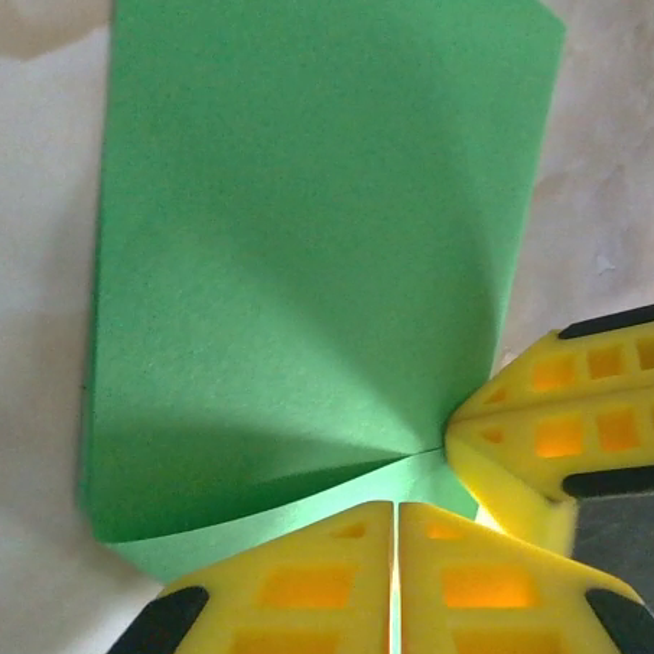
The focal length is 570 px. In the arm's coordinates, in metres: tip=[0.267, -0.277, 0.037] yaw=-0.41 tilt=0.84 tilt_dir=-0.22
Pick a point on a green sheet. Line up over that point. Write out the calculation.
Green sheet: at (322, 145)
Where the gripper would land: (306, 475)
Offset right in the picture ≈ 0.006 m
Offset up in the picture ≈ 0.061 m
Picture right, in the arm's axes = (cos(yaw), sin(yaw)) = (cos(-0.41), sin(-0.41)) = (0.917, -0.399)
Picture up, in the arm's axes = (-sin(yaw), cos(yaw)) = (0.399, 0.917)
Move = offset right × picture right + offset up × picture up = 0.006 × (0.917, -0.399) + 0.061 × (0.399, 0.917) = (0.030, 0.054) m
Target = tip + move = (0.267, -0.277) + (0.030, 0.054) = (0.297, -0.223) m
Distance to move = √(0.030² + 0.054²) = 0.062 m
Lined up to begin with (within 0.02 m)? 0.062 ≥ 0.02, so no
